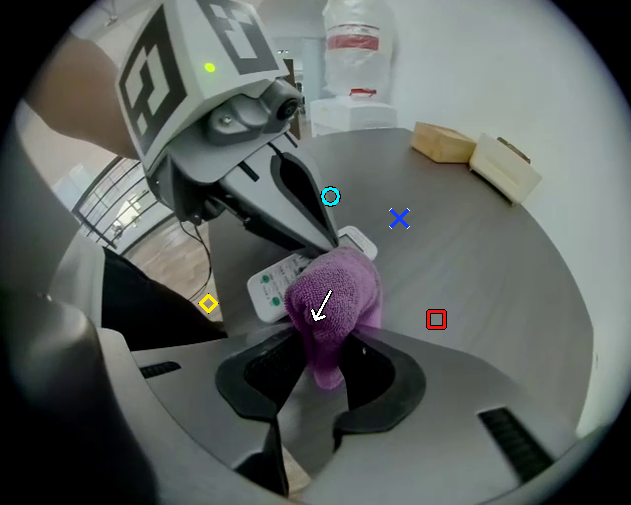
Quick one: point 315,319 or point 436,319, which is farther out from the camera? Point 436,319, by depth.
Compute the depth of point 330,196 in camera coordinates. Looks like 230 millimetres.
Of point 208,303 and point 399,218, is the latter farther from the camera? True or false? False
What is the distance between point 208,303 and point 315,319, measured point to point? Around 1180 millimetres.
